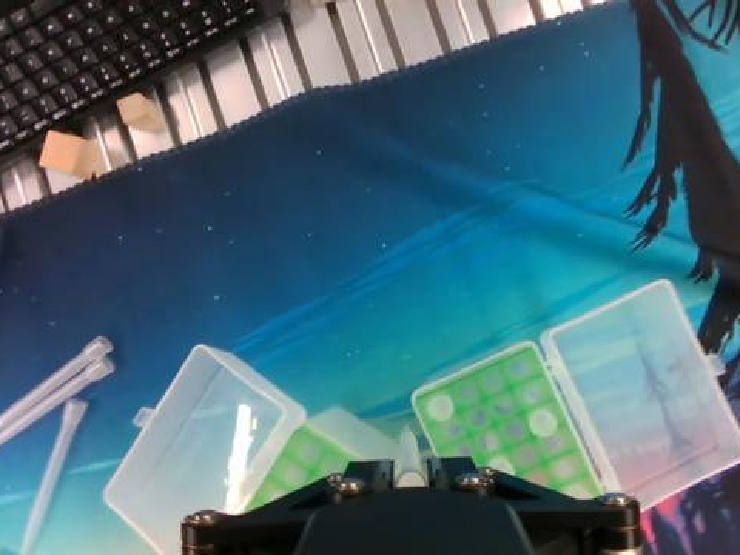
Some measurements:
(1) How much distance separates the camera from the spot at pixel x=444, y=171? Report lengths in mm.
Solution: 577 millimeters
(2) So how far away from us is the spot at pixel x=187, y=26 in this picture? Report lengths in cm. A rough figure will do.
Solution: 59 centimeters
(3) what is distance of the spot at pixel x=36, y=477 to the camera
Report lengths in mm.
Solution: 607 millimeters
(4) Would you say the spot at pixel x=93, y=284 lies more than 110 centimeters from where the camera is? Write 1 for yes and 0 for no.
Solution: 0
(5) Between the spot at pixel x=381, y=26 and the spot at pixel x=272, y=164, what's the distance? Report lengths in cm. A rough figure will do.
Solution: 15 centimeters
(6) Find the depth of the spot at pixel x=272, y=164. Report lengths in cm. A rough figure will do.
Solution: 60 centimeters
